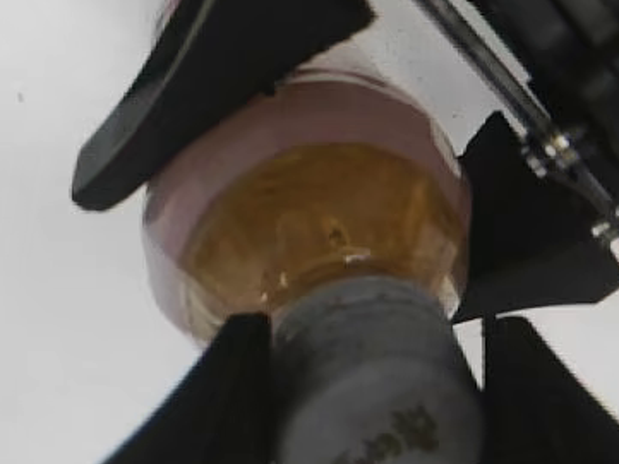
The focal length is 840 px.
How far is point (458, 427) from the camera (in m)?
0.109
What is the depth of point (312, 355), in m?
0.108
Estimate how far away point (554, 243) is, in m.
0.177
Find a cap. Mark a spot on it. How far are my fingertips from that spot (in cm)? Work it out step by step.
Where the fingertips would meet: pixel (380, 386), depth ≈ 12.1 cm
Cap: pixel (374, 420), depth ≈ 10.6 cm
Forward = object depth - fingertip depth = 10.6 - 12.1 = -1.5 cm
Right of the fingertips ≈ -0.1 cm
Down from the fingertips ≈ 0.1 cm
Distance = √(forward² + right² + down²) = √((-1.5)² + (-0.1)² + 0.1²) = 1.5 cm
